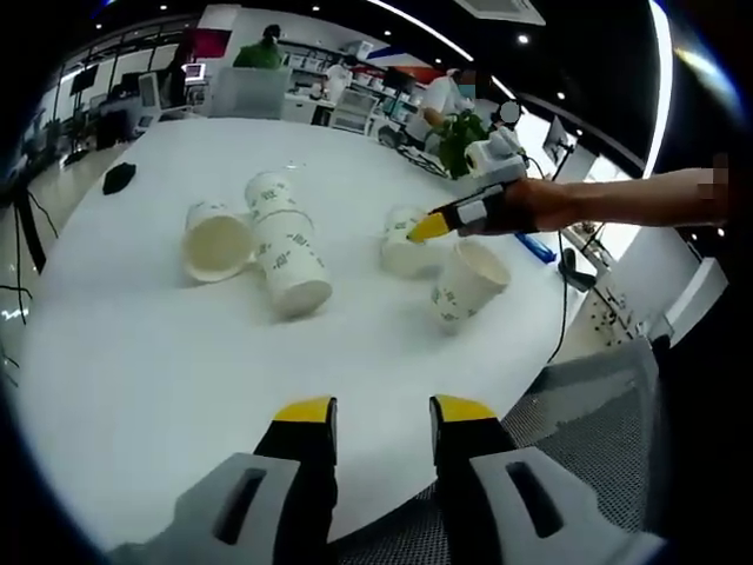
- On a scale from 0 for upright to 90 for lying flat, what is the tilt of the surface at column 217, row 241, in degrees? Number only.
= 5
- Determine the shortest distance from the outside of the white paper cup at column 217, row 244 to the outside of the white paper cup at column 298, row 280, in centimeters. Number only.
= 1.6
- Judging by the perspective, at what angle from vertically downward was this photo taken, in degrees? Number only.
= 51
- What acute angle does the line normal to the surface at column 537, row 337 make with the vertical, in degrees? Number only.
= 0
